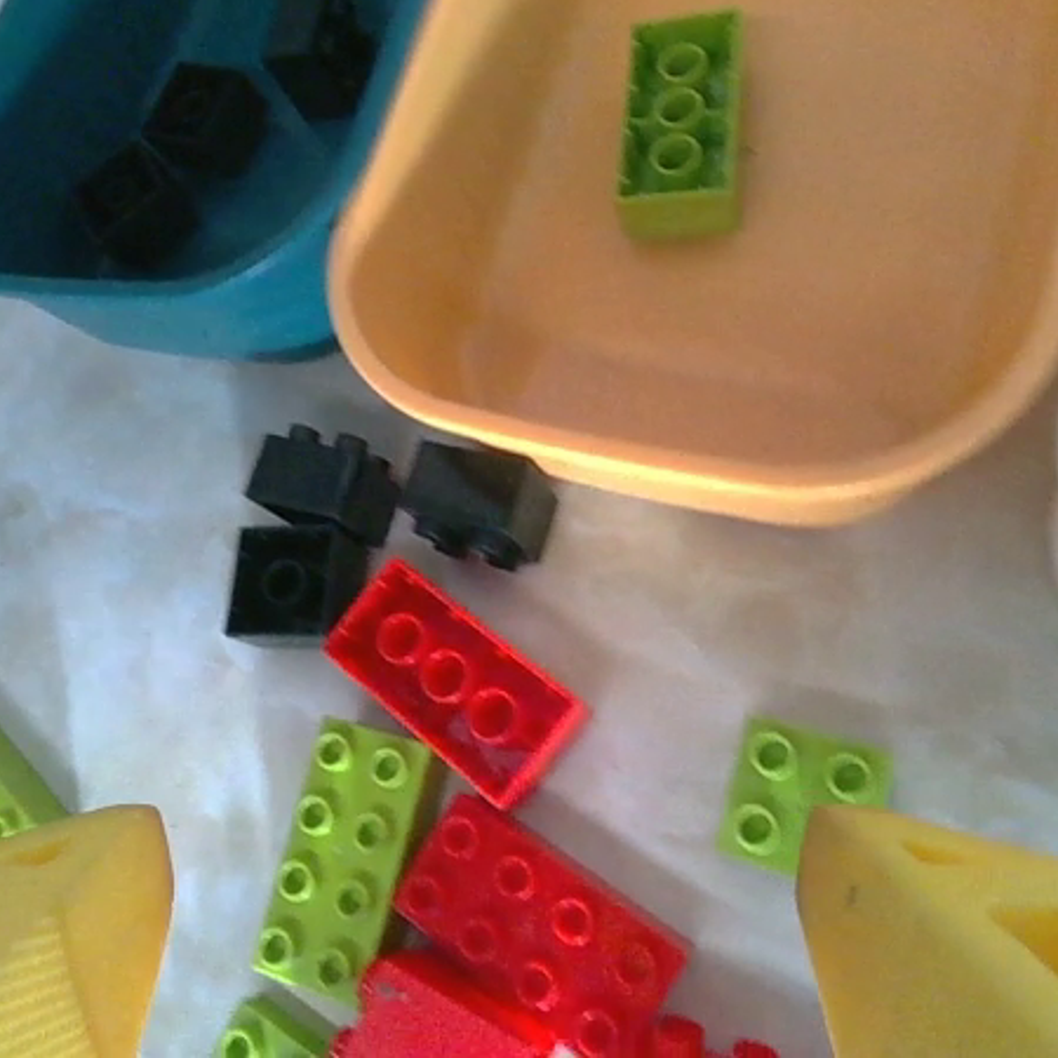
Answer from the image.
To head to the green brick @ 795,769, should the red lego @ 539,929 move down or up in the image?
up
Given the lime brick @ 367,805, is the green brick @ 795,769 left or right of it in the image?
right
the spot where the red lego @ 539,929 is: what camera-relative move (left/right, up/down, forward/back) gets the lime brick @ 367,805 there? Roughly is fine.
right by 4 centimeters, down by 2 centimeters and back by 2 centimeters
